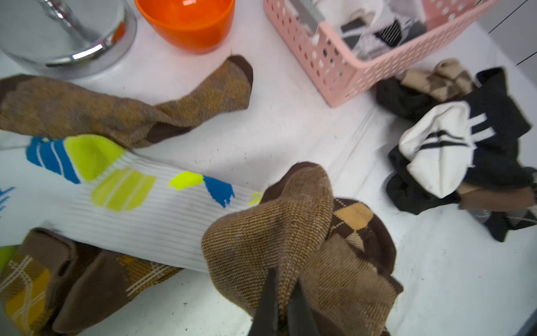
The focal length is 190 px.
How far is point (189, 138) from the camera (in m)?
0.22
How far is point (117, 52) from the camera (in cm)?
23.6
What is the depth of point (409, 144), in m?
0.22
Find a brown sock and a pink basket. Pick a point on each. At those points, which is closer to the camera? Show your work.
Brown sock: pixel (426, 82), depth ≈ 23.7 cm
Pink basket: pixel (342, 76), depth ≈ 21.5 cm
Depths: 21.5 < 23.7
Answer: pink basket
